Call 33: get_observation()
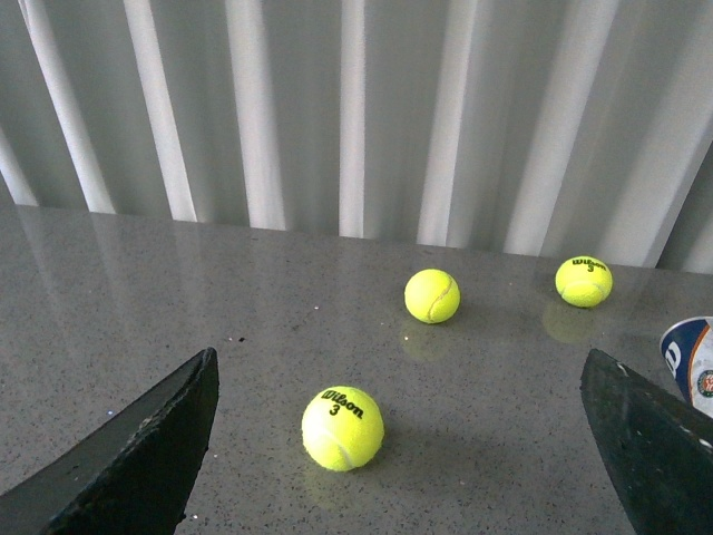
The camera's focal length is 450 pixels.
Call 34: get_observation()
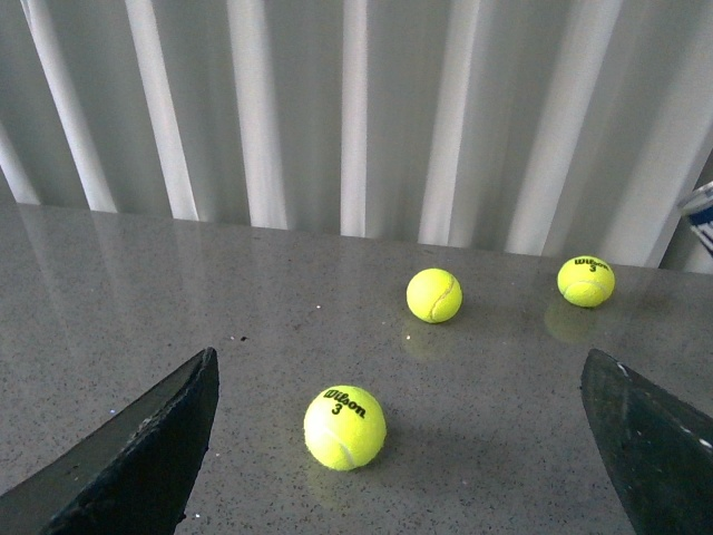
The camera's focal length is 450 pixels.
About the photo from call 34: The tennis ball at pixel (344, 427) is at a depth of 34.3 cm.
